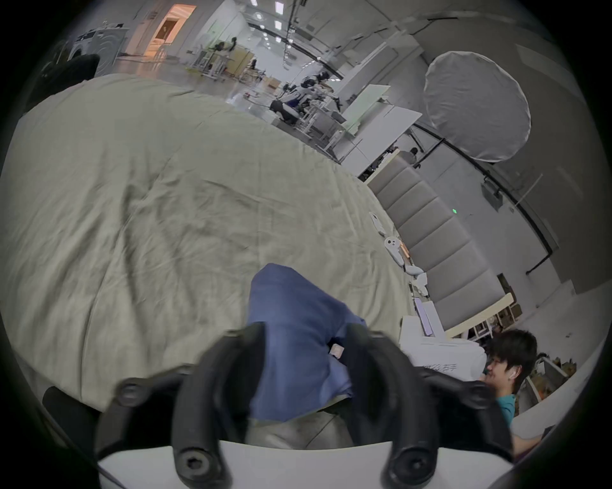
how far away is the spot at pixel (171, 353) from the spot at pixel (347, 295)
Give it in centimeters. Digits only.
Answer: 32.9
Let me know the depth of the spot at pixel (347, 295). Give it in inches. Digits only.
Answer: 14.6
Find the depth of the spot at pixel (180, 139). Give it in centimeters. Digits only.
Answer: 31.4
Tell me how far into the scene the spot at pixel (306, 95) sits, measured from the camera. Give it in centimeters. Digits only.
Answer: 304.5
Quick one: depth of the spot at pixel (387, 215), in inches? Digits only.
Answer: 41.7
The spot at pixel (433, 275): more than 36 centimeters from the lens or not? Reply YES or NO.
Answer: YES
